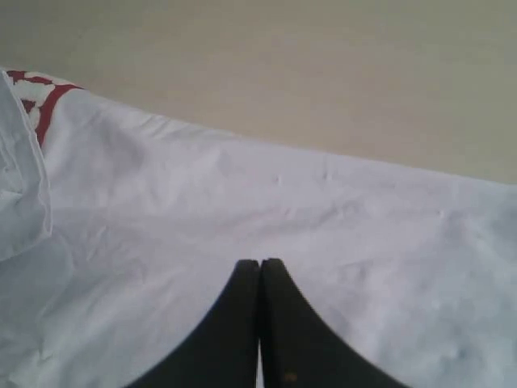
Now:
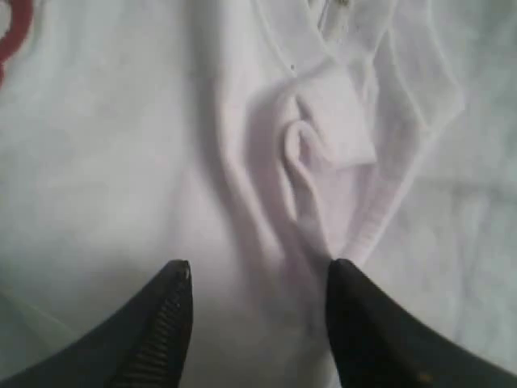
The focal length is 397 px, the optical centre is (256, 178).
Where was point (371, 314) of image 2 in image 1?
on the gripper
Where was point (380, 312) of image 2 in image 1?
on the gripper
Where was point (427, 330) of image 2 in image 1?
on the gripper
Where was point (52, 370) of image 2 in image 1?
on the gripper
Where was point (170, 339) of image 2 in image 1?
on the gripper
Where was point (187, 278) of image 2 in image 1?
on the gripper
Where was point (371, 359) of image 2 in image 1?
on the gripper
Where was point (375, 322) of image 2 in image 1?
on the gripper
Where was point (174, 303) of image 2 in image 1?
on the gripper
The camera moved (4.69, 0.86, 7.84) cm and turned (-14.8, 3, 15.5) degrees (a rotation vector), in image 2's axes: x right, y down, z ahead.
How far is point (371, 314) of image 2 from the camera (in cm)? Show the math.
In image 1: it moves with the camera, so can't triangulate
Estimated depth ≈ 8.5 cm
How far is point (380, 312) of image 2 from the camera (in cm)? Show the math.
In image 1: it moves with the camera, so can't triangulate
Estimated depth ≈ 8.6 cm
